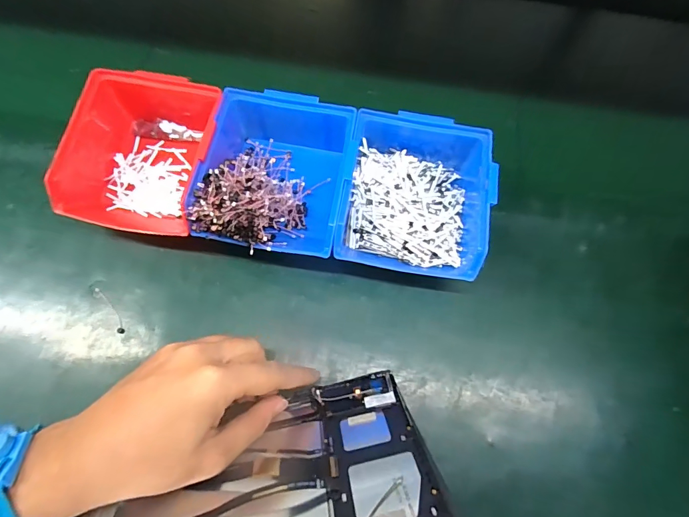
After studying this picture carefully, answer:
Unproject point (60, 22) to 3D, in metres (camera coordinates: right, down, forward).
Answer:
(-0.678, -0.563, 0.938)

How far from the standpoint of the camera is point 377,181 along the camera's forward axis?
0.370 m

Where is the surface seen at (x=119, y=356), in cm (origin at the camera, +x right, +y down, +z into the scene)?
(-19.3, 8.3, 33.7)

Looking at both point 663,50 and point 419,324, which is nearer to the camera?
point 419,324

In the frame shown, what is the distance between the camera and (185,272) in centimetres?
35.7

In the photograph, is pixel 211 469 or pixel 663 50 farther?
pixel 663 50

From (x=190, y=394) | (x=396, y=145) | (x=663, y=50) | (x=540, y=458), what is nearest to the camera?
(x=190, y=394)

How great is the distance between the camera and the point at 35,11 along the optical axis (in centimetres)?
90.2

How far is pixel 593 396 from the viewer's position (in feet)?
1.101

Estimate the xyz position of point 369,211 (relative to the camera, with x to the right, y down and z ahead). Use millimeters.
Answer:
(24, -44, 368)

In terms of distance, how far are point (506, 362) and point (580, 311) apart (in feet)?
0.291

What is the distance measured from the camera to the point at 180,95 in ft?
1.387

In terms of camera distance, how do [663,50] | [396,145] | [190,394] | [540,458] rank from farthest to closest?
[663,50], [396,145], [540,458], [190,394]

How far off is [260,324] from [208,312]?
0.157 ft

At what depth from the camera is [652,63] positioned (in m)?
1.124

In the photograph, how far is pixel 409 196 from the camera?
1.211 ft

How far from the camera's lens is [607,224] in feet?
1.290

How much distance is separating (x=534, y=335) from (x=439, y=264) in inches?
4.29

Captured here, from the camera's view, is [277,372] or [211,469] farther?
[277,372]

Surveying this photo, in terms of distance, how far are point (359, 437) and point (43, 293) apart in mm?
299

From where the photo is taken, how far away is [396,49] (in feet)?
4.208

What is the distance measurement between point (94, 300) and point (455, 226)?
13.02 inches

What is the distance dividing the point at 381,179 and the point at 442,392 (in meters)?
0.198
